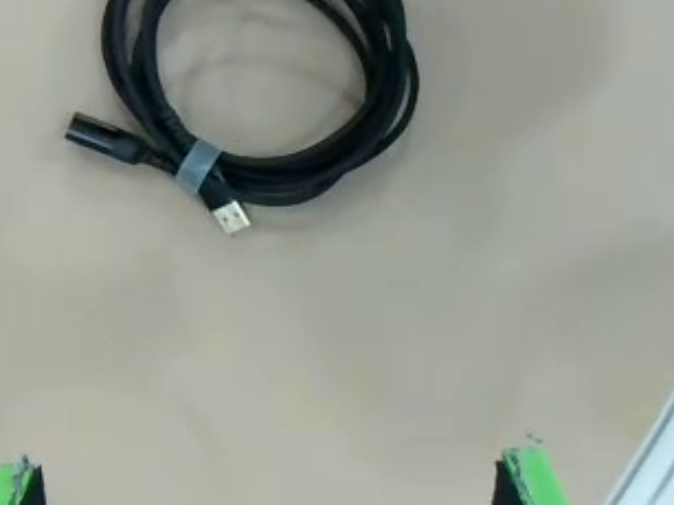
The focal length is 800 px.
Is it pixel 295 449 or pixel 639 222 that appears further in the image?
pixel 639 222

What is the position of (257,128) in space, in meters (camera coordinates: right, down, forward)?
(-0.034, -0.054, 0.344)

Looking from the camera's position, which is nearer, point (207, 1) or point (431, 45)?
point (207, 1)

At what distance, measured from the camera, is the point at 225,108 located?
34.1cm

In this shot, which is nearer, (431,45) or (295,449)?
(295,449)

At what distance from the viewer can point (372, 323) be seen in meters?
0.344

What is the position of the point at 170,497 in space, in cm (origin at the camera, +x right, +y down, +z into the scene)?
(-6.6, 9.8, 30.4)

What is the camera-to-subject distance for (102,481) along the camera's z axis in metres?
0.297

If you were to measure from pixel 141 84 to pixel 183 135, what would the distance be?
32 mm

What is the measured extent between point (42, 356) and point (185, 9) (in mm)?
166

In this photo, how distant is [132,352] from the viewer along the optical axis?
310 mm

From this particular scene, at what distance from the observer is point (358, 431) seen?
0.334m

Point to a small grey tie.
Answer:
(196, 167)

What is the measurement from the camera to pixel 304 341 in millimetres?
334

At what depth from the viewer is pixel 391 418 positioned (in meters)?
0.339

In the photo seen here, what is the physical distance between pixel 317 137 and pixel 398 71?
4.7cm

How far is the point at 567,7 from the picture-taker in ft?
1.356

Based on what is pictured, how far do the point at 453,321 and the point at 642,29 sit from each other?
216 mm
